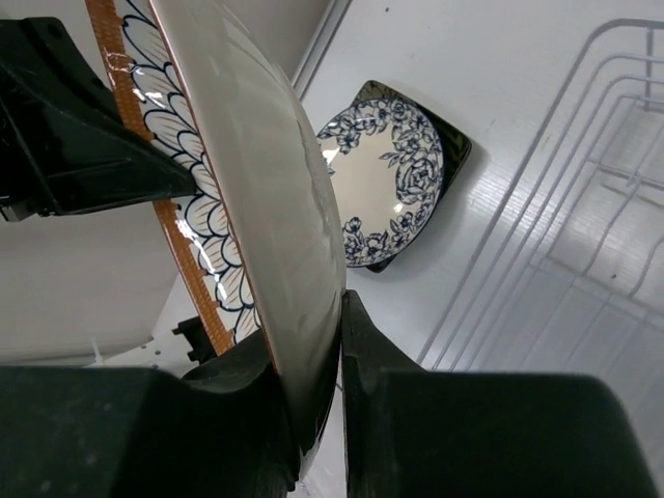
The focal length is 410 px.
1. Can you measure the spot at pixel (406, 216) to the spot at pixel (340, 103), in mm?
226
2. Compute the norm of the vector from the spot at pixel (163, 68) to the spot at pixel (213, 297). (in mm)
126
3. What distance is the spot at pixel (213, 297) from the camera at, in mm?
242
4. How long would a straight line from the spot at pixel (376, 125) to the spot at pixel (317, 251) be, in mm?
437
